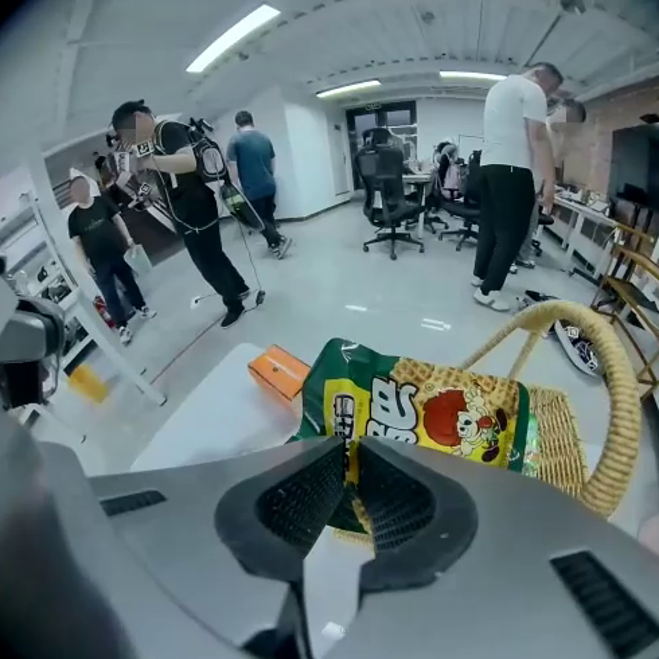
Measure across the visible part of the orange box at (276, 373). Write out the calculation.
Real span ≈ 8.7 cm
Endpoints: (266, 390), (290, 353)
Span in the image = √((290 - 266)² + (390 - 353)²) = 44 px
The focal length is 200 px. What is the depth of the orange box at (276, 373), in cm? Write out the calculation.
Depth = focal length × real span / span in the image = 200 × 8.7 / 44 = 39.5 cm
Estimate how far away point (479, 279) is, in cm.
143.4
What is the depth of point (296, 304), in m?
1.516
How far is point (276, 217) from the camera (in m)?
3.882
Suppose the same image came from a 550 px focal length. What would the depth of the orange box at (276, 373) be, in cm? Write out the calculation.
Depth = focal length × real span / span in the image = 550 × 8.7 / 44 = 108.8 cm
